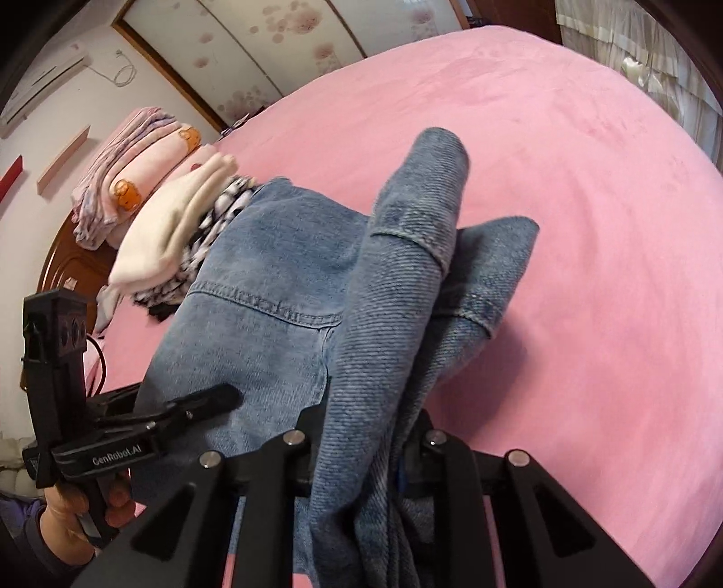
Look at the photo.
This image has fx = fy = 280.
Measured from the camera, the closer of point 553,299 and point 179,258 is point 553,299.
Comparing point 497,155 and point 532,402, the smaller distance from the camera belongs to point 532,402.
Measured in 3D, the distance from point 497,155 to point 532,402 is 25.2 centimetres.
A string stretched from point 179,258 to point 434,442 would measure 44.7 centimetres.
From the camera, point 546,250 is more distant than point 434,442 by 9.7 centimetres.
